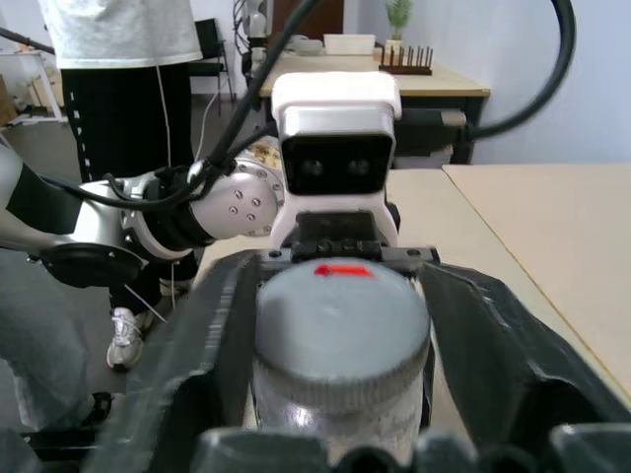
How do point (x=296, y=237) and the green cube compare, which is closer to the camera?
no green cube visible
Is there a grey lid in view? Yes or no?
yes
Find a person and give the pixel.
(x=118, y=79)
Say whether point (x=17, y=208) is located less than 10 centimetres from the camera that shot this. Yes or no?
no
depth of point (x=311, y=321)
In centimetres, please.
10.0
